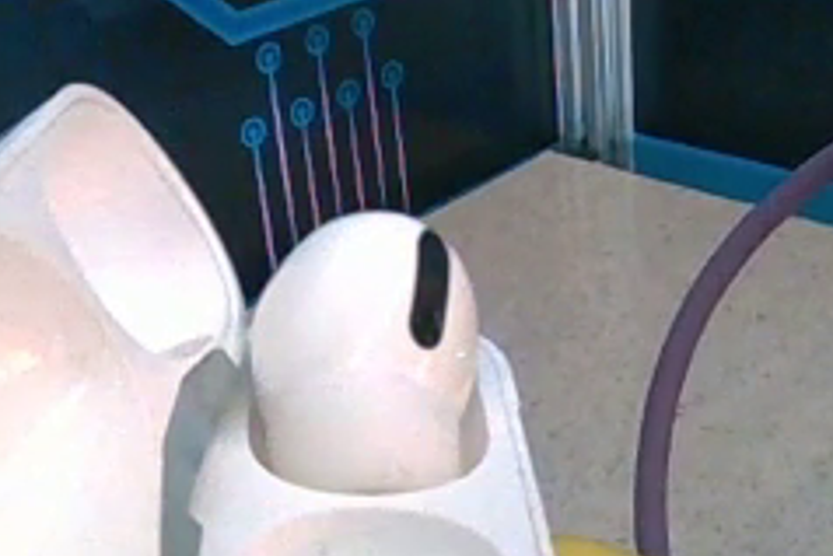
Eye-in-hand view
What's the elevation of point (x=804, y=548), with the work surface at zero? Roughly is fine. Approx. 0 centimetres.
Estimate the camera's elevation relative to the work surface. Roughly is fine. Approx. 36 centimetres.
